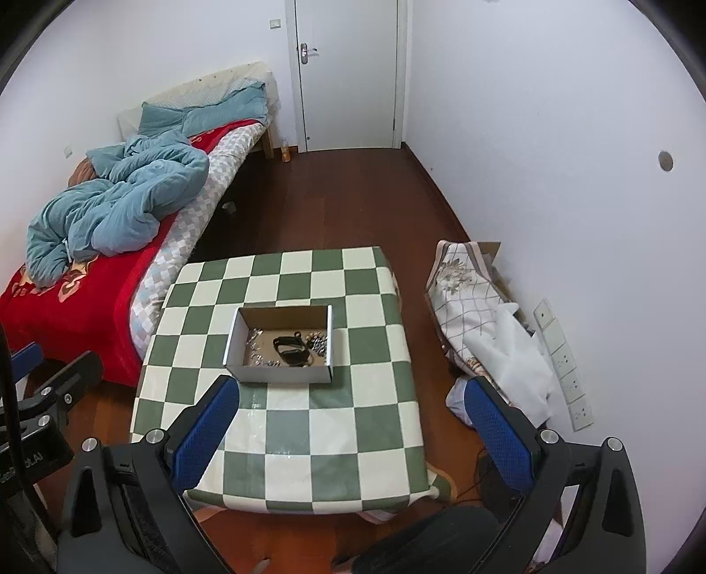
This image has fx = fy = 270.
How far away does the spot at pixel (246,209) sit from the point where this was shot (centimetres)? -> about 162.4 cm
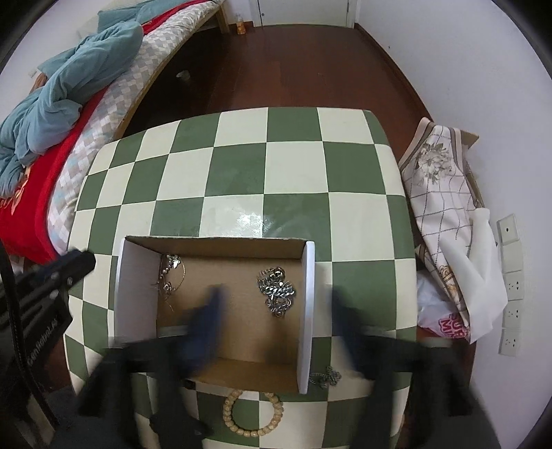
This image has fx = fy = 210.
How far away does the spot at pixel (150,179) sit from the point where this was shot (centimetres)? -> about 27.2 cm
